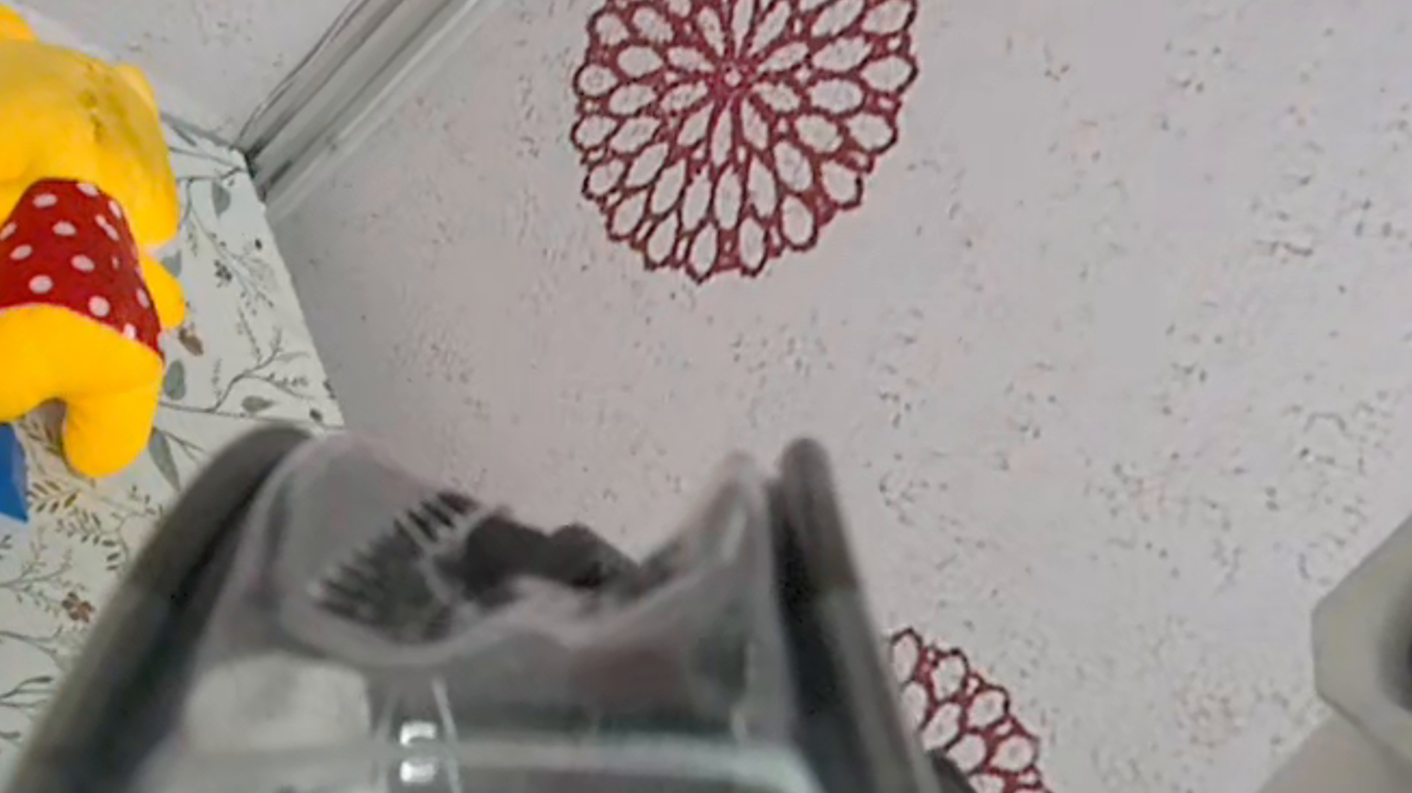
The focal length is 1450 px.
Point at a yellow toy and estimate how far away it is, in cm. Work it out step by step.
Pixel: (46, 141)
Endpoints: (22, 414), (86, 54)
Apparent size = sqrt((86 - 22)^2 + (414 - 54)^2) = 366 px
Physical size ≈ 16.4 cm
Depth = focal length * physical size / apparent size = 1450 * 16.4 / 366 = 65.0 cm
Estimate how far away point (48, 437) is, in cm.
63.1
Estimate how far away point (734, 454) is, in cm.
78.3
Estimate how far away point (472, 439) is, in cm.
87.4
